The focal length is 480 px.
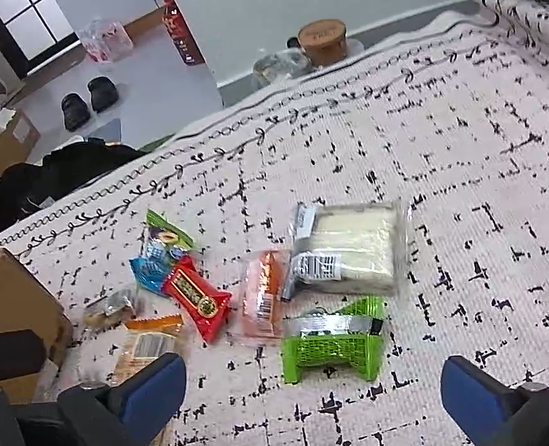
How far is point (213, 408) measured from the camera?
0.267 m

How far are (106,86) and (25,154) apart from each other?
1.546 ft

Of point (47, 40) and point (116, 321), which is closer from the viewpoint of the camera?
point (116, 321)

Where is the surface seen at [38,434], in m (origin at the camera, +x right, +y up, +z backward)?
(-0.047, -0.040, -0.078)

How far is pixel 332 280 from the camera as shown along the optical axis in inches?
10.69

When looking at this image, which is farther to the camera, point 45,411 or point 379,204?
point 379,204

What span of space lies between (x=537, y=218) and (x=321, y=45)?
1074 mm

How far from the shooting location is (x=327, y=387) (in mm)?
248

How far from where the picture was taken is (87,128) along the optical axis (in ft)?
5.974

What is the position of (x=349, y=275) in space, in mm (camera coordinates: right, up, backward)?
(43, -29, -268)

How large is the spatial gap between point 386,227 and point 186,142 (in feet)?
0.878

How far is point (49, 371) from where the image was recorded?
1.092 ft

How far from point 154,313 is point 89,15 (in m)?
2.503

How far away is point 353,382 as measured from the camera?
244mm

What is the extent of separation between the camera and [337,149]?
36.7 cm

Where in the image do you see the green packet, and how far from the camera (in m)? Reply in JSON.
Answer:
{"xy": [333, 344], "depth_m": 0.239}

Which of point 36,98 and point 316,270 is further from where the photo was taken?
point 36,98

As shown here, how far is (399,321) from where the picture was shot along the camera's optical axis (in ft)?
0.845
